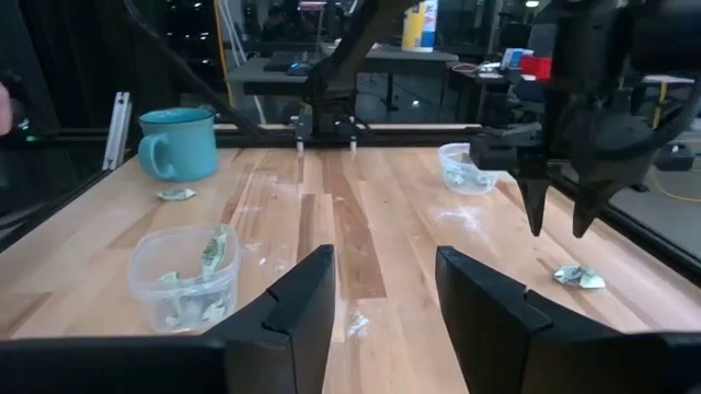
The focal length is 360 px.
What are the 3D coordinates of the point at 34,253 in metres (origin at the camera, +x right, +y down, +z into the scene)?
(-0.350, 0.059, 0.381)

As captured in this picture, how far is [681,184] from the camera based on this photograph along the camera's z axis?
2869 mm

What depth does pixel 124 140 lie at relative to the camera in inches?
24.76

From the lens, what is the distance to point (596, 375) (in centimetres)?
4.5

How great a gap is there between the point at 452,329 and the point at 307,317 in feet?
0.142

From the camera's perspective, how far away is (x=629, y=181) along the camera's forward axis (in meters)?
0.294

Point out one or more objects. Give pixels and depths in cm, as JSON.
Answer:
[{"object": "sachet", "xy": [578, 277], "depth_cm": 36.4}]

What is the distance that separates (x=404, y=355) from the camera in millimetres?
276

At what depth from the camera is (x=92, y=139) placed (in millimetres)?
675

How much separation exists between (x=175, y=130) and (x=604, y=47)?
522mm

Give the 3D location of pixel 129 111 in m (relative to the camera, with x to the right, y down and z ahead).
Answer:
(-0.409, -0.158, 0.634)

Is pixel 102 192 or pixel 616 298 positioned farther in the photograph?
pixel 102 192

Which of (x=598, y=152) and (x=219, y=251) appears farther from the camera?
(x=219, y=251)

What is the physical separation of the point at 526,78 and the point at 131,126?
2.494 meters

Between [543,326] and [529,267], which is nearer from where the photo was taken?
[543,326]

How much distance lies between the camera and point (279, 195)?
20.80 inches

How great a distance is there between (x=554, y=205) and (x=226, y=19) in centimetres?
288.3

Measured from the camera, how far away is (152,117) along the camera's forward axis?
0.556m
